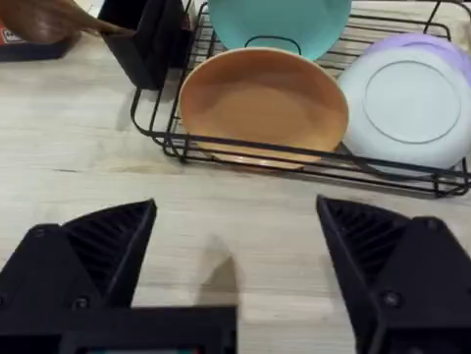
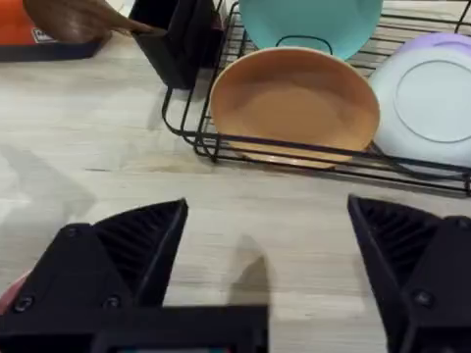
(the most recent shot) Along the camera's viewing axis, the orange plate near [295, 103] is 0.382 m out.
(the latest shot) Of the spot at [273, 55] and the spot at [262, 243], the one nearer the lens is the spot at [273, 55].
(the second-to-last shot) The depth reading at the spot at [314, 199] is 0.441 m.
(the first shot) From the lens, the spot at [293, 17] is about 0.471 m away.
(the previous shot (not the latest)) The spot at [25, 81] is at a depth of 0.523 m.
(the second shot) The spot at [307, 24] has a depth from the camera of 0.475 m.
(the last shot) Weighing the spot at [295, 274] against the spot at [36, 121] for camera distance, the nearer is the spot at [295, 274].
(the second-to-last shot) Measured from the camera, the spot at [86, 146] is 0.476 m away.
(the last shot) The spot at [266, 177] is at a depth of 0.452 m.
